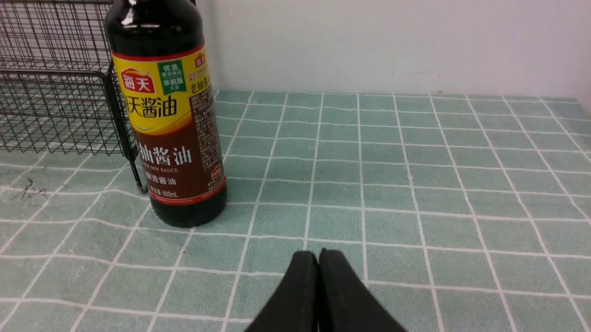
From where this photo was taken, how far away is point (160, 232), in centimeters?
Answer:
around 36.2 cm
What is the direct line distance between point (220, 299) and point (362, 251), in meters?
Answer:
around 0.116 m
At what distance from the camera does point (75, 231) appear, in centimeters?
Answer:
around 36.5 cm
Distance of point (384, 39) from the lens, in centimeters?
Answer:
around 53.2 cm
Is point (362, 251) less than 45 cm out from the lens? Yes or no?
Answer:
yes
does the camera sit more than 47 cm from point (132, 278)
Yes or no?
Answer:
no
